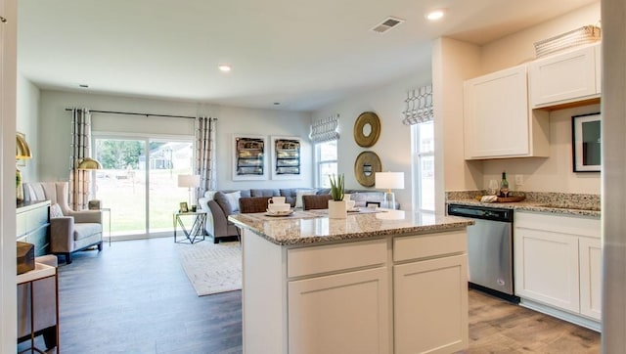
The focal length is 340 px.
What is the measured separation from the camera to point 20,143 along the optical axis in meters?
3.42

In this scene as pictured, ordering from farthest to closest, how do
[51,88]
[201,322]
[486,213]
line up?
[51,88] → [486,213] → [201,322]

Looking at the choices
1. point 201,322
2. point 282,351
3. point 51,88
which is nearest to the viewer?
point 282,351

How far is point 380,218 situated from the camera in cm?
223

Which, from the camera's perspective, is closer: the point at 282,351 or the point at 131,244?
the point at 282,351

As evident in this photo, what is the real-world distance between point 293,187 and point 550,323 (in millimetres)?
5596

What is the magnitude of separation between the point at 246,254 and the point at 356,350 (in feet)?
2.68

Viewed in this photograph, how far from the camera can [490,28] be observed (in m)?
3.37

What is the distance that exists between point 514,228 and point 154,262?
435 centimetres

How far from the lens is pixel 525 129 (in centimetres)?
314

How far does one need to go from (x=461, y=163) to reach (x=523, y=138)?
0.67m

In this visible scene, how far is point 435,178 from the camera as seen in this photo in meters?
3.68

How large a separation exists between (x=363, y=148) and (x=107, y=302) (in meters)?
4.38

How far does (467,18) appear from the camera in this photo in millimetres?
3125

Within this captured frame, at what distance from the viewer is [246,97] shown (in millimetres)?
6324

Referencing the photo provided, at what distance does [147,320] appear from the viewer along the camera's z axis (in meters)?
2.77

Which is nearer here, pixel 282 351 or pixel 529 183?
pixel 282 351

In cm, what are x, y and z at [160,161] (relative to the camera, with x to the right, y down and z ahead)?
(-297, -30, 661)

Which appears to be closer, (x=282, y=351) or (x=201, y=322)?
(x=282, y=351)

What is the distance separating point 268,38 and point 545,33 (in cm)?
271

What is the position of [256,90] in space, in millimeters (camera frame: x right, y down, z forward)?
(-968, -1489, 5820)

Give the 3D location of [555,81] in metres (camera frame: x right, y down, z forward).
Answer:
(2.07, -0.82, 2.90)

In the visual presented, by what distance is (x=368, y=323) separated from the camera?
176cm
